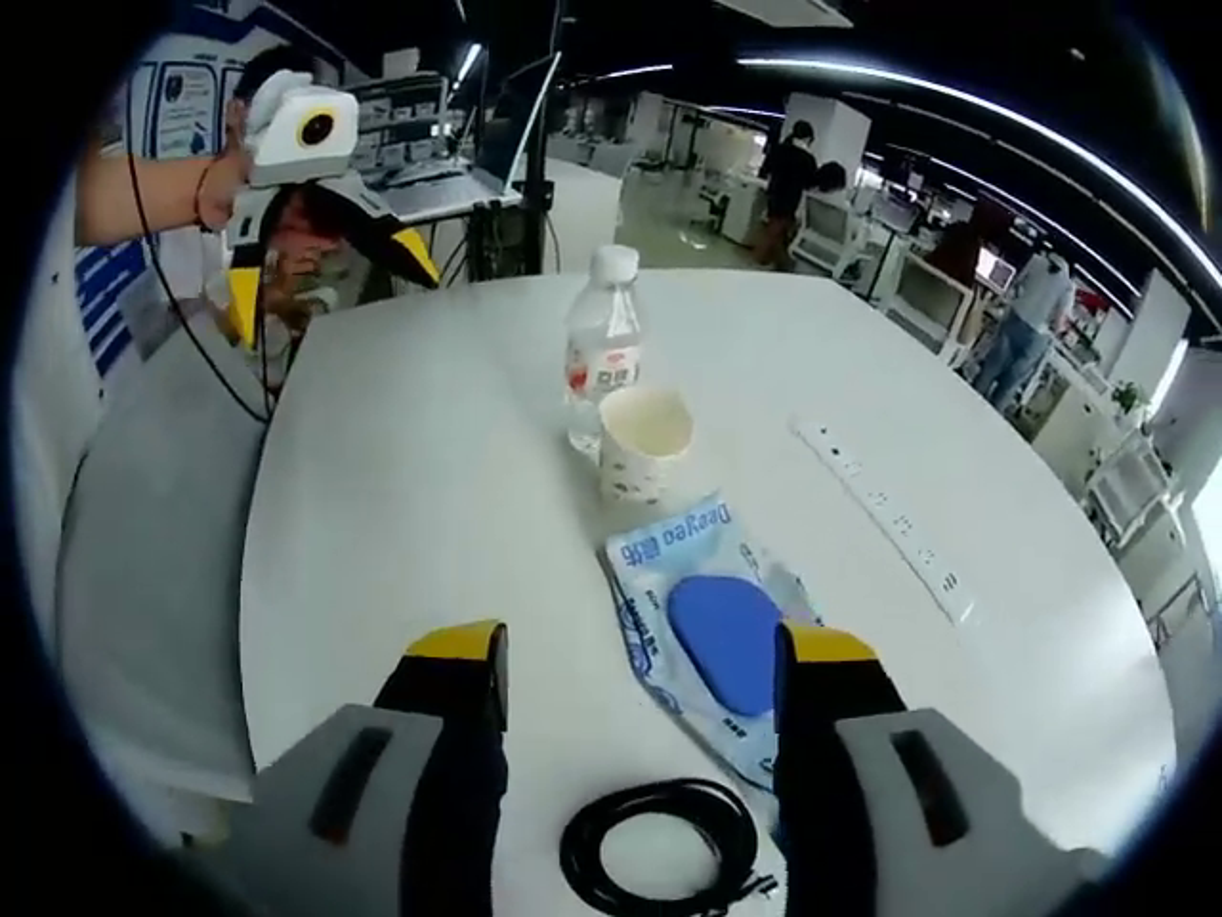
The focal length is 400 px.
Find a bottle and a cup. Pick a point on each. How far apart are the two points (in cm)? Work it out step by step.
Bottle: pixel (604, 325), depth ≈ 27.5 cm
Cup: pixel (646, 421), depth ≈ 28.6 cm
Difference in the image plane ≈ 7.3 cm
Depth difference = 28.6 - 27.5 = 1.1 cm
Distance = √(difference in the image plane² + depth difference²) = √(7.3² + 1.1²) = 7.4 cm
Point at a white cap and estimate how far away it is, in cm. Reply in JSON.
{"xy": [617, 262], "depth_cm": 25.1}
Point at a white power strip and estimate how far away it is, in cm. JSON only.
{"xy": [936, 572], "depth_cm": 30.5}
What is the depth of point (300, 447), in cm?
30.6
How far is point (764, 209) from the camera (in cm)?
329.5
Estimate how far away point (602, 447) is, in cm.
28.8
